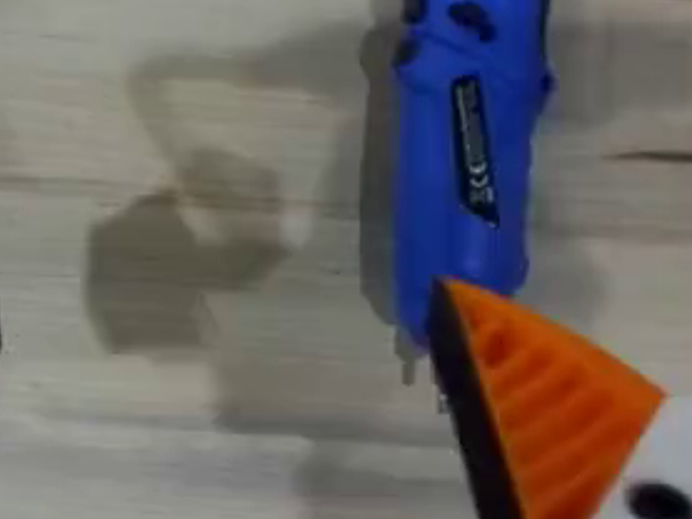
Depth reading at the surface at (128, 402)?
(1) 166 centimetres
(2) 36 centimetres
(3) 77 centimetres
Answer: (2)
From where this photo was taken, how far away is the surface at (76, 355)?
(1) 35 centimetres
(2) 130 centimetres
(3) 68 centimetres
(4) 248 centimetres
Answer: (1)
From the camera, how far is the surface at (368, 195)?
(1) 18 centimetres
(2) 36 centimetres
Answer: (2)
